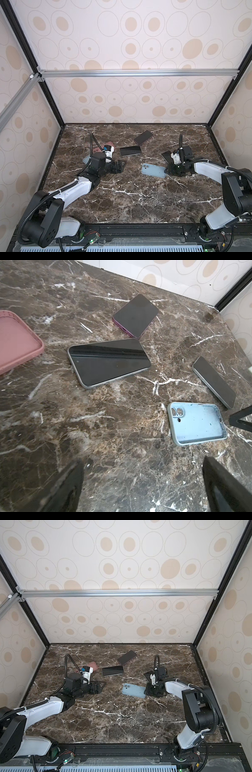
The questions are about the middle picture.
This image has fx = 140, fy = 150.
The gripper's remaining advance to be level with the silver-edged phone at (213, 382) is 27.9cm.
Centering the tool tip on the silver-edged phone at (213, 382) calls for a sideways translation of 19.4cm to the right.
